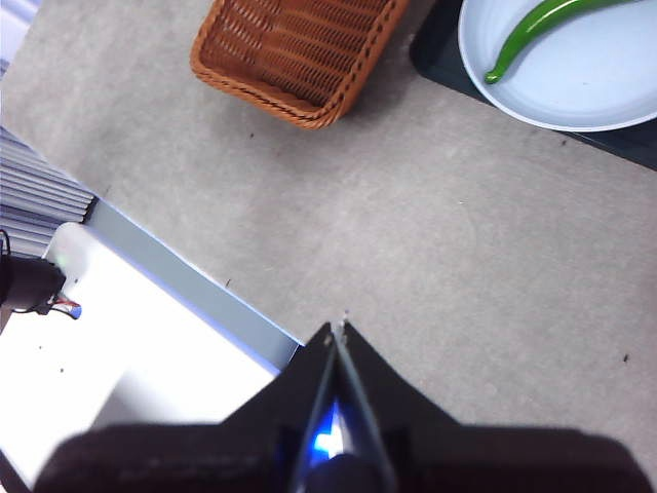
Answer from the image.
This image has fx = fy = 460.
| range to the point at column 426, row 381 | 0.376 m |
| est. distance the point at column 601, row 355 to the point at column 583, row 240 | 0.083 m |
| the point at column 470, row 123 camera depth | 0.400 m |
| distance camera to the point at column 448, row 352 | 0.373 m |
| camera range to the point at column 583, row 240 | 0.346 m |
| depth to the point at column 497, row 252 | 0.371 m |
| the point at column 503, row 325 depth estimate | 0.359 m |
